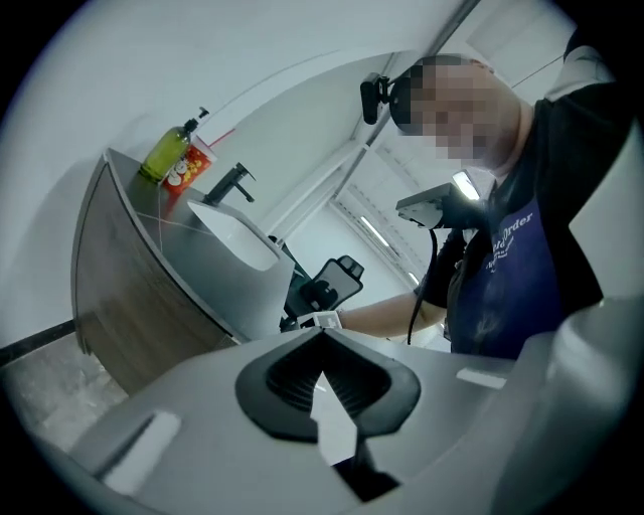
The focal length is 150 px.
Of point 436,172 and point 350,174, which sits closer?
point 436,172

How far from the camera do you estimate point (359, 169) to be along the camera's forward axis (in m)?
2.69

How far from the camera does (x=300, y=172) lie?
161.1cm

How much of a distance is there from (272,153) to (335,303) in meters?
1.46

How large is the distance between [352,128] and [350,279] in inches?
75.13

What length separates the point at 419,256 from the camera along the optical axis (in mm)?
3908

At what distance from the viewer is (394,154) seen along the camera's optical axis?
196.8 cm

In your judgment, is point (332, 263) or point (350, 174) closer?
point (332, 263)

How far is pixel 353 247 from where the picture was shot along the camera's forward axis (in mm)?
5068

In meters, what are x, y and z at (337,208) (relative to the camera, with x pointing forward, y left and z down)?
(4.914, -0.577, -1.566)

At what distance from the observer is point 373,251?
508.8 cm

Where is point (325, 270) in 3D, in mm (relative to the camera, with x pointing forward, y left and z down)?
(1729, -60, 165)

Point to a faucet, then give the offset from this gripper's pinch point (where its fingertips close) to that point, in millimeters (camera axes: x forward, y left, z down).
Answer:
(232, 181), offset (368, 325, -324)

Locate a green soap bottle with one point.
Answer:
(166, 152)

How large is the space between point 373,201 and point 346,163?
1304 millimetres

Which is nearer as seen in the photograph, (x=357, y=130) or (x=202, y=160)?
(x=202, y=160)

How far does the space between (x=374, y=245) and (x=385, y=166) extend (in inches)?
125.09

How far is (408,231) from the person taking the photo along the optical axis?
3.43m

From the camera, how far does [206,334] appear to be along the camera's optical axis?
0.15m
